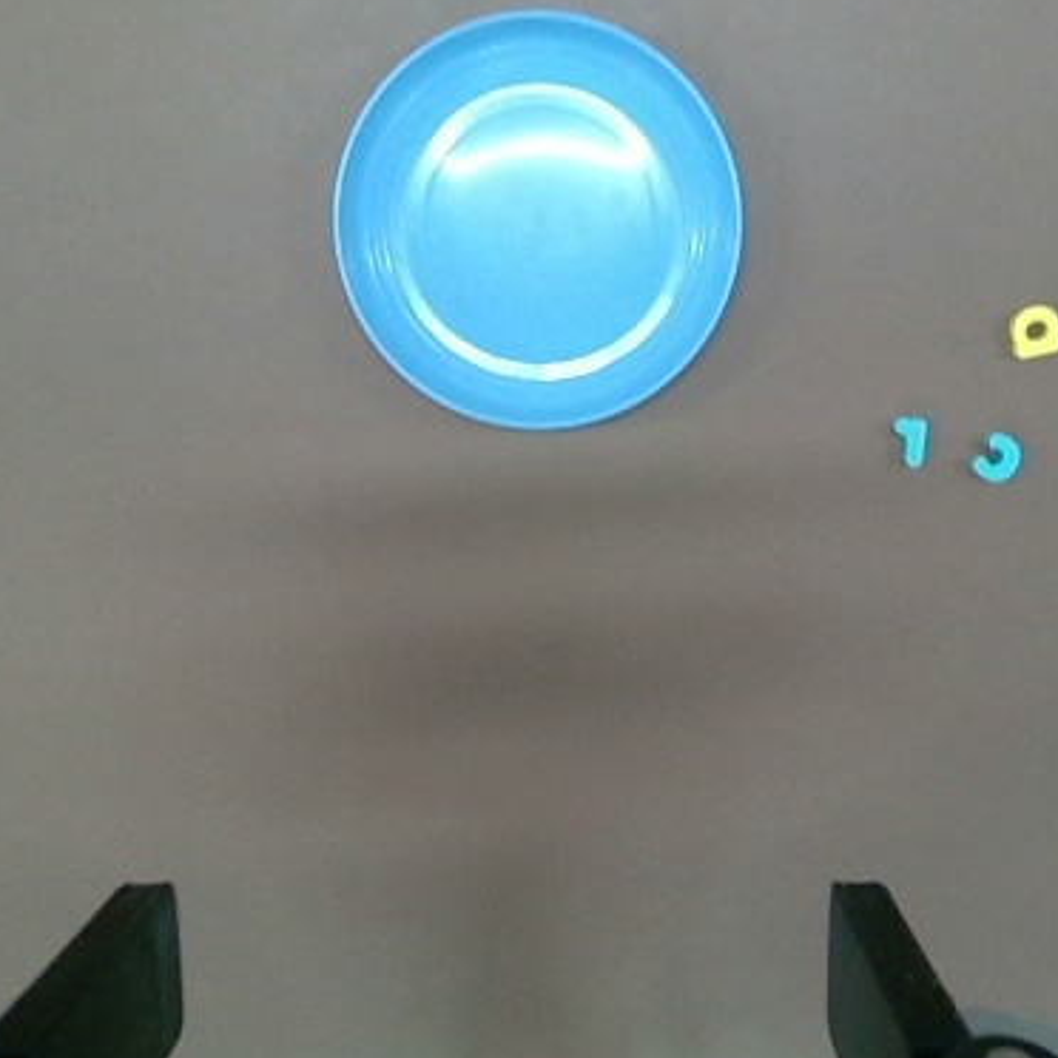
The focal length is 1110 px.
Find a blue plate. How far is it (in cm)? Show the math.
Position in the image: (541, 180)
Opposite edges: (538, 12), (538, 428)
Size in pixels = 428 - 12 = 416 px
Actual size: about 19.8 cm
Depth = focal length * actual size / size in pixels = 1110 * 19.8 / 416 = 52.8 cm
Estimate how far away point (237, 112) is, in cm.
54.4
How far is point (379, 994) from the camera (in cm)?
65.8
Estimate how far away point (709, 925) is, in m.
0.647
